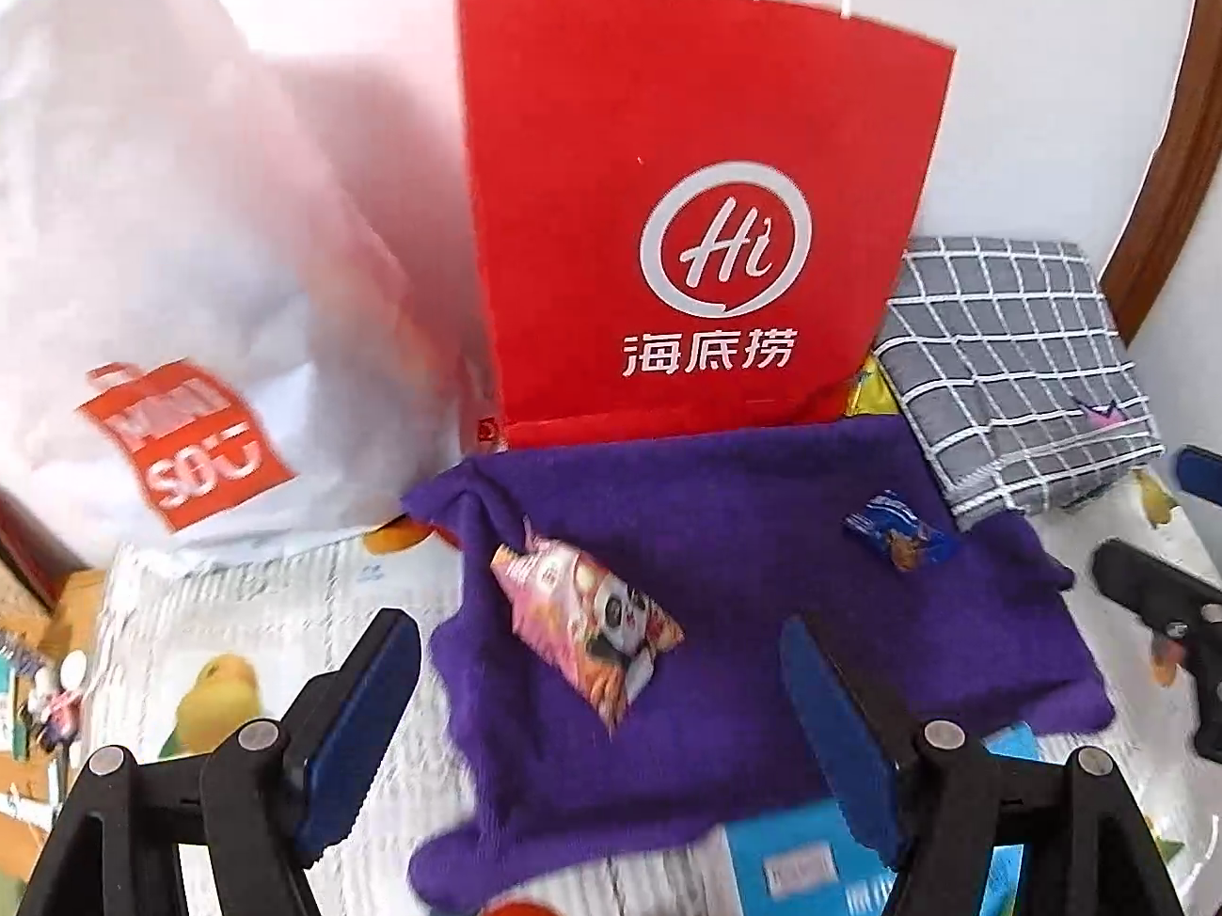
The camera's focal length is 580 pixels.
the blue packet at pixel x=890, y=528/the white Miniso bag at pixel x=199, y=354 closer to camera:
white Miniso bag
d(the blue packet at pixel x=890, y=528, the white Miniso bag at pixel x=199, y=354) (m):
0.360
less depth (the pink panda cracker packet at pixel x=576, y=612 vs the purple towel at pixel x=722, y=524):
pink panda cracker packet
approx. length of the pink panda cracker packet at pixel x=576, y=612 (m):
0.081
